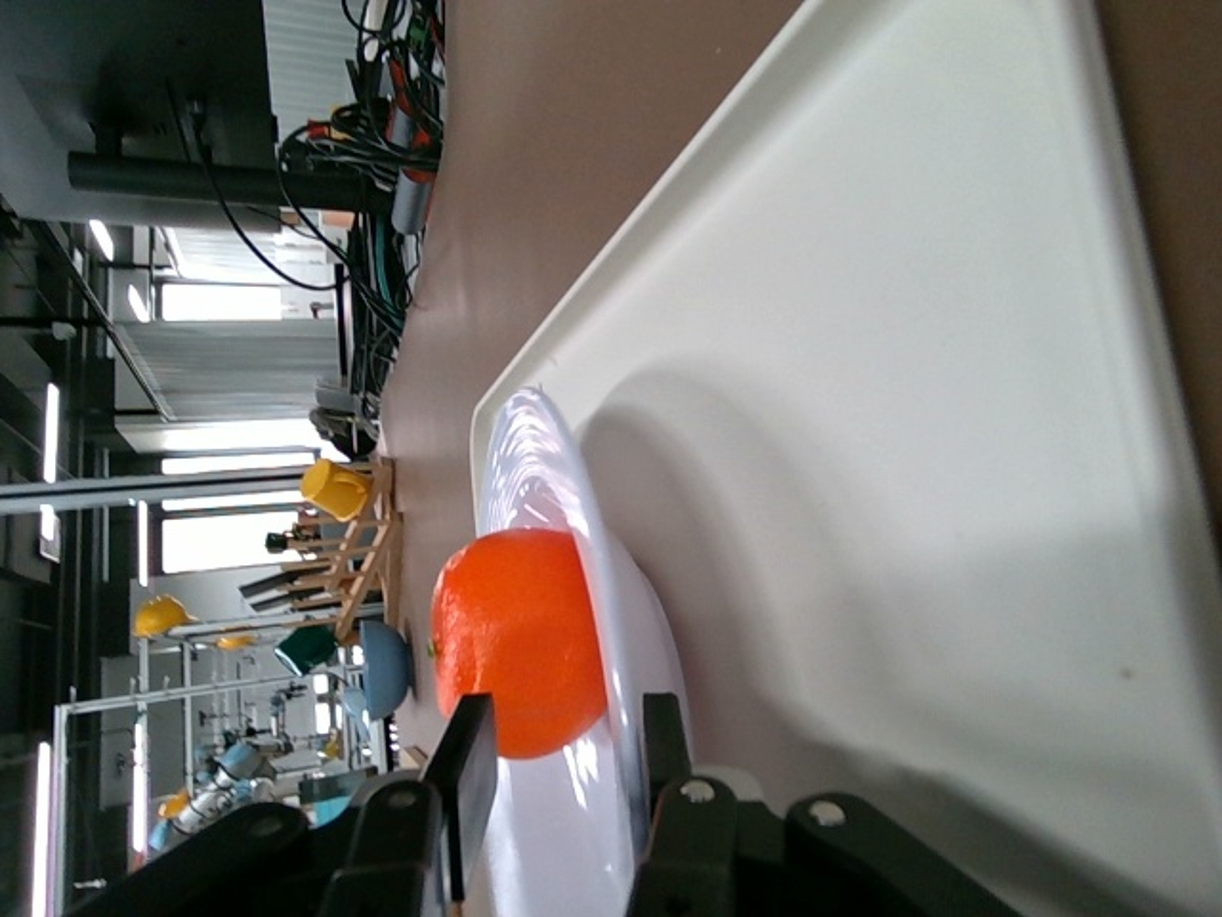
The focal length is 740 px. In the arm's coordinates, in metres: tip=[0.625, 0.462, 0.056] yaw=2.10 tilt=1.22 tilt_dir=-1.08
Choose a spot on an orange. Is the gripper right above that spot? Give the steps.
Orange: at (516, 639)
Where the gripper would land: (754, 697)
Gap right in the picture ≈ -0.047 m
Gap up in the picture ≈ 0.007 m
Picture right, in the arm's axes = (cos(yaw), sin(yaw)) = (cos(2.10), sin(2.10)) = (-0.505, 0.863)
Picture up, in the arm's axes = (-sin(yaw), cos(yaw)) = (-0.863, -0.505)
Move = gap right × picture right + gap up × picture up = -0.047 × (-0.505, 0.863) + 0.007 × (-0.863, -0.505) = (0.018, -0.044) m
New position = tip + move = (0.625, 0.462) + (0.018, -0.044) = (0.643, 0.418) m
Length of the move = √(0.018² + (-0.044)²) = 0.048 m
Lined up (within 0.02 m)? 0.048 ≥ 0.02, so no
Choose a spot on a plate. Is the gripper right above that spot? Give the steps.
Plate: at (569, 810)
Where the gripper would land: (754, 697)
Gap right in the picture ≈ -0.090 m
Gap up in the picture ≈ -0.073 m
Picture right, in the arm's axes = (cos(yaw), sin(yaw)) = (cos(2.10), sin(2.10)) = (-0.505, 0.863)
Picture up, in the arm's axes = (-sin(yaw), cos(yaw)) = (-0.863, -0.505)
Move = gap right × picture right + gap up × picture up = -0.090 × (-0.505, 0.863) + (-0.073) × (-0.863, -0.505) = (0.108, -0.041) m
New position = tip + move = (0.625, 0.462) + (0.108, -0.041) = (0.733, 0.421) m
Length of the move = √(0.108² + (-0.041)²) = 0.116 m
Lined up (within 0.02 m)? 0.116 ≥ 0.02, so no
